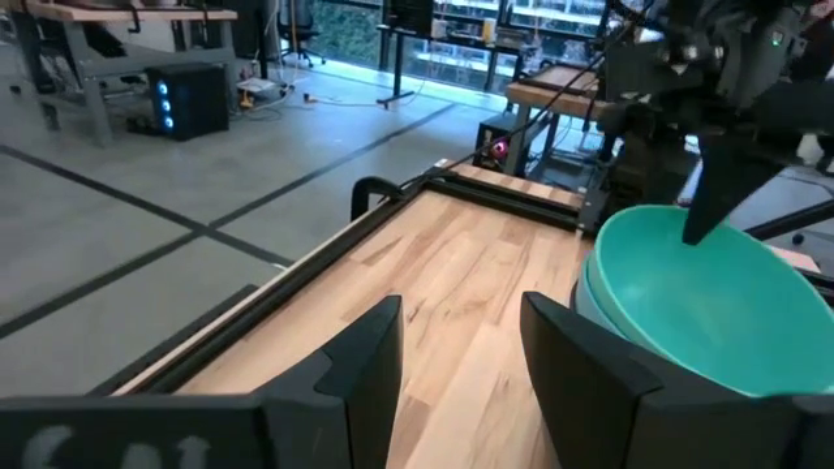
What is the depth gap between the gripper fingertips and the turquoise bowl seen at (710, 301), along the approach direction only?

179mm

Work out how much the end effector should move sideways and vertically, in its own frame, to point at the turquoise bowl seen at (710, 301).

right: 203mm; down: 94mm

